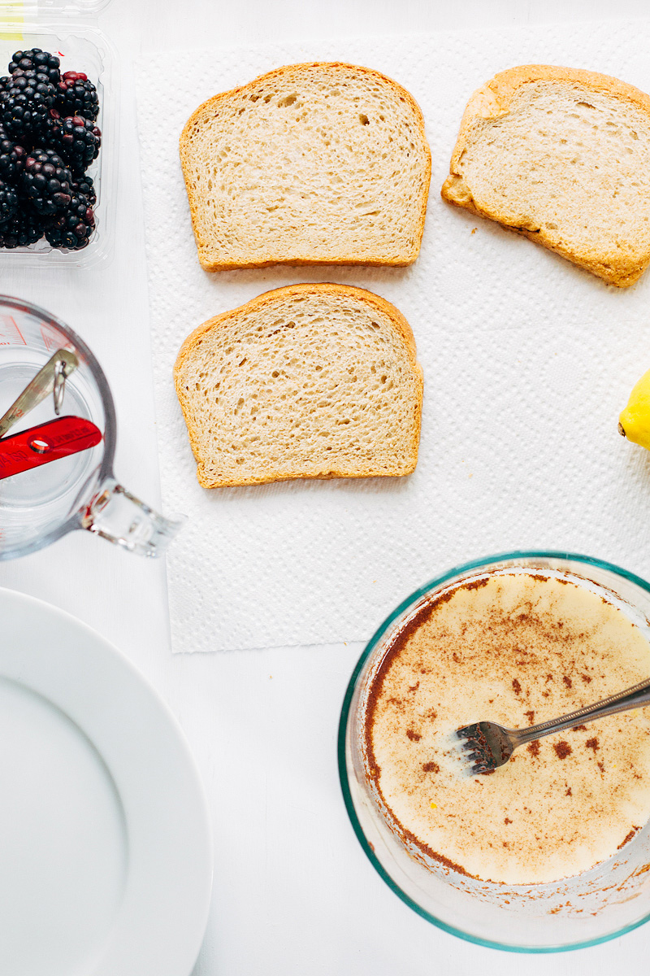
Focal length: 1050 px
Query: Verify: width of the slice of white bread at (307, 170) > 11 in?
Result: No
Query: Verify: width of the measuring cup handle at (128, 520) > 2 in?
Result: No
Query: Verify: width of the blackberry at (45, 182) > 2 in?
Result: No
